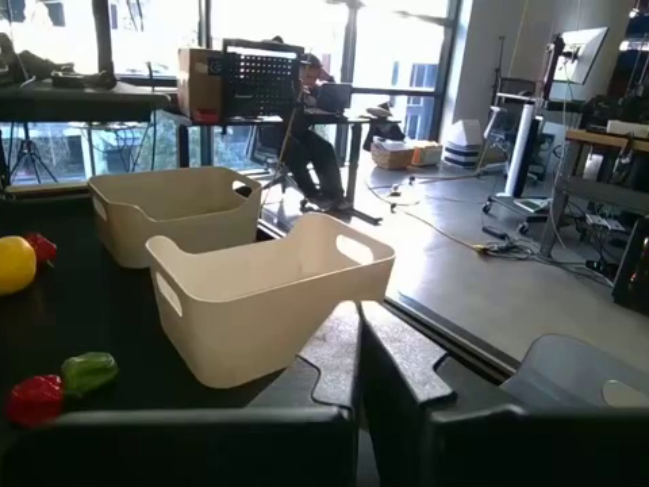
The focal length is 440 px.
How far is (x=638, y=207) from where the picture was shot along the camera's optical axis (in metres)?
2.40

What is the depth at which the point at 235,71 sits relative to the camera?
8.065 feet

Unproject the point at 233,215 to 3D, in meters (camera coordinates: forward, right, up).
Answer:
(0.549, -0.114, 0.035)

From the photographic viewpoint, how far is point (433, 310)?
7.338 feet

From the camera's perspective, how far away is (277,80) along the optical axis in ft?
8.52

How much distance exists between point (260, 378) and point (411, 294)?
211.3cm

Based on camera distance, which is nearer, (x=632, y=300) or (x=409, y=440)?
(x=409, y=440)

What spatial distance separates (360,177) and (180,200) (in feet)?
13.42

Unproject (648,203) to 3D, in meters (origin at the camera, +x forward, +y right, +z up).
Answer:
(2.408, 1.786, 0.220)

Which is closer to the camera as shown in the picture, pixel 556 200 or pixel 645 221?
pixel 645 221

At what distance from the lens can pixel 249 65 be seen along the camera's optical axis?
248.0 centimetres

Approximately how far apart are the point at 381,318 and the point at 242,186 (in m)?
0.58

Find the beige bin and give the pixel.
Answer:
(175,210)

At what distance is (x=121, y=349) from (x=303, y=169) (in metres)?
3.20

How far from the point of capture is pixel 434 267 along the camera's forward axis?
8.950 feet

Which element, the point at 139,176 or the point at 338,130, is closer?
the point at 139,176

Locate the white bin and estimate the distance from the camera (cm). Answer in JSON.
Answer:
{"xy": [268, 305], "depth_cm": 31.3}

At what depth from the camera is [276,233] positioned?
23.62 inches

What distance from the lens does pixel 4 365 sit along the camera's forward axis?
1.083 feet
